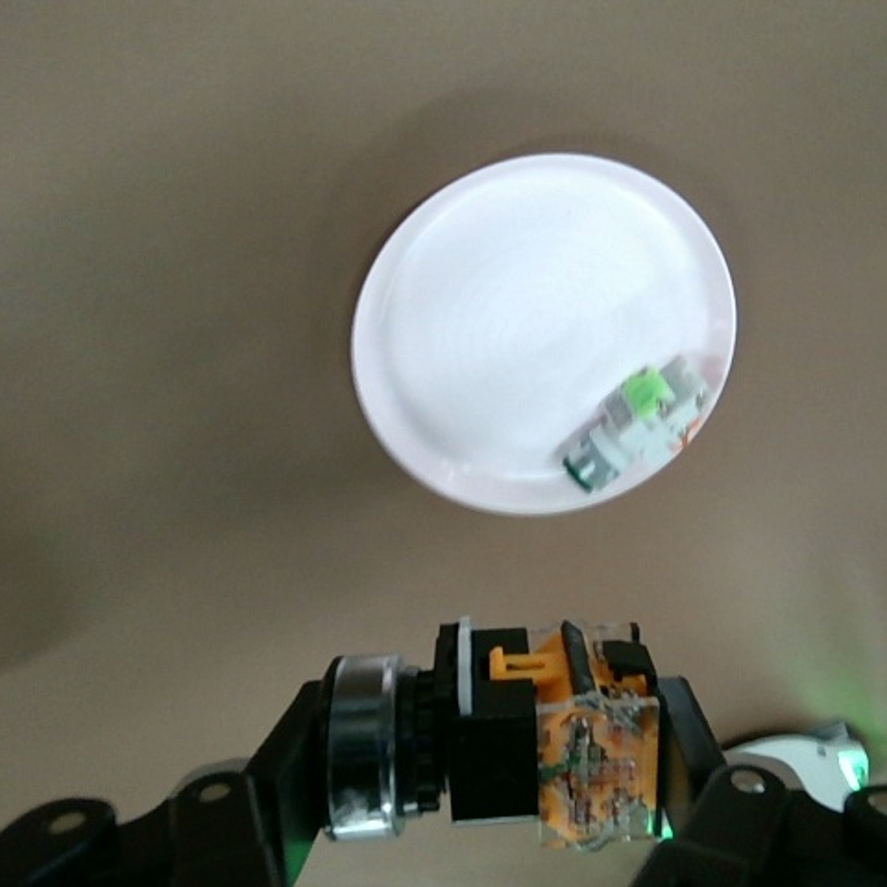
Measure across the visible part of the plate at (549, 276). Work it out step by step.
Real size: about 18.6 cm
Edge pixels: (409, 470), (676, 194)
Apparent size = sqrt((676 - 409)^2 + (470 - 194)^2) = 384 px
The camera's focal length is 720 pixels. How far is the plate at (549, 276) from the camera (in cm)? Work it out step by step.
Distance from the camera = focal length * real size / apparent size = 720 * 18.6 / 384 = 34.9 cm
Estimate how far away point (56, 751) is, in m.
0.455
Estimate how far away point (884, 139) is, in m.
0.333
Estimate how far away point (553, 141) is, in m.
0.310
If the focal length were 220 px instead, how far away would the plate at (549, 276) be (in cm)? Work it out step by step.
Distance from the camera = focal length * real size / apparent size = 220 * 18.6 / 384 = 10.7 cm
